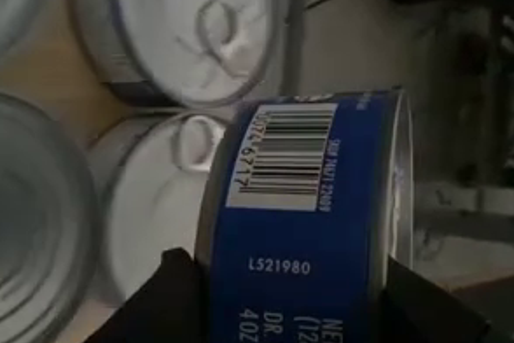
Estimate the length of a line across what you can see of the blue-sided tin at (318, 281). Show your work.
Real size ≈ 2.7 cm
Endpoints: (208, 272), (384, 287)
Size in the image = √((384 − 208)² + (287 − 272)²) = 177 px
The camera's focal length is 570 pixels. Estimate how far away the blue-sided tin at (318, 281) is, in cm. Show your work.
Depth = focal length × real size ÷ size in the image = 570 × 2.7 ÷ 177 = 8.7 cm
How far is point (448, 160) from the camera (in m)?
2.658
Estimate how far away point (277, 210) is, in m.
0.092
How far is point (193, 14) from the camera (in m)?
0.215
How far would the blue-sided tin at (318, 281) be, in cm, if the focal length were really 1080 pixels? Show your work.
Depth = focal length × real size ÷ size in the image = 1080 × 2.7 ÷ 177 = 16.5 cm
